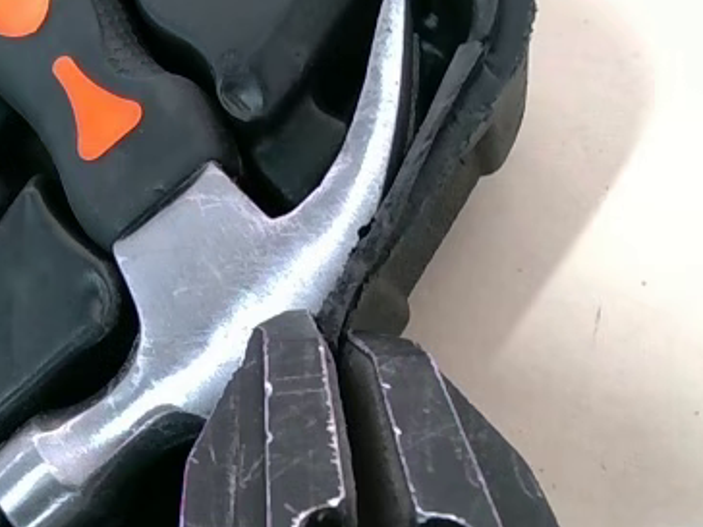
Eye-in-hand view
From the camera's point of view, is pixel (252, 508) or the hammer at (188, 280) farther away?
It would be the hammer at (188, 280).
